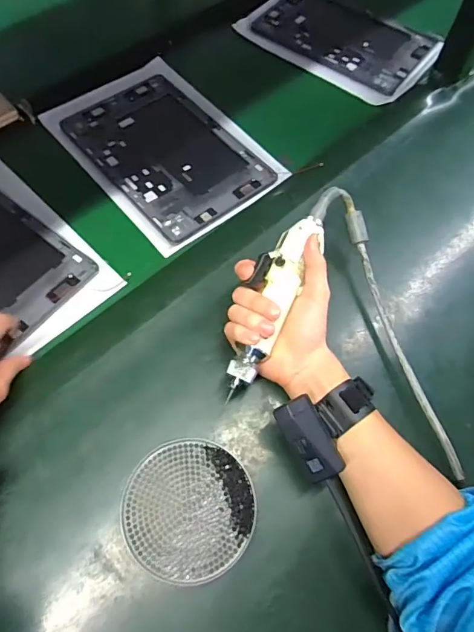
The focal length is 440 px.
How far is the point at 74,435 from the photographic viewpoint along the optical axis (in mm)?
401

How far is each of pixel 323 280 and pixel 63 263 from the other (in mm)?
286

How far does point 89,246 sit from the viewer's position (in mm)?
504

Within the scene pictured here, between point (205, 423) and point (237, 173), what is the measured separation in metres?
0.316

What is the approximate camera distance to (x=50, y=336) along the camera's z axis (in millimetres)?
448

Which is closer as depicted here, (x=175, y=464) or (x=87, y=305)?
(x=175, y=464)

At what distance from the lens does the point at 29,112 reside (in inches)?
23.24

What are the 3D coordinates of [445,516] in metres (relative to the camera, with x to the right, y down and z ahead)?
(0.162, 0.156, 0.345)

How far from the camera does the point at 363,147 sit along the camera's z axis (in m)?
0.570

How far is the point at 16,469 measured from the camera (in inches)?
15.21

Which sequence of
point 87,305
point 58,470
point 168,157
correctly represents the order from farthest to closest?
point 168,157
point 87,305
point 58,470

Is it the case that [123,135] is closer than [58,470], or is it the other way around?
[58,470]

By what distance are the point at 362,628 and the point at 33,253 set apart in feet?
1.597

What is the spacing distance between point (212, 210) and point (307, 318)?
202 mm

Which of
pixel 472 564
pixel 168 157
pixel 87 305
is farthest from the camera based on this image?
pixel 168 157

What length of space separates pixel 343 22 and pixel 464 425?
0.633 metres

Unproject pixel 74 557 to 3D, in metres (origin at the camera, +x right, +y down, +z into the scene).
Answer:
(-0.135, 0.200, 0.368)

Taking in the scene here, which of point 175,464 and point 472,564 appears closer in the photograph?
point 472,564

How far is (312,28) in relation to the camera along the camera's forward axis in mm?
693

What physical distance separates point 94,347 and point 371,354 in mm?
289

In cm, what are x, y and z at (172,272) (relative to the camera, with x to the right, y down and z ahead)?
(-7.2, -4.9, 49.7)

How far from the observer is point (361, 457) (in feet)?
1.250

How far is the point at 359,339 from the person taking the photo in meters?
0.487
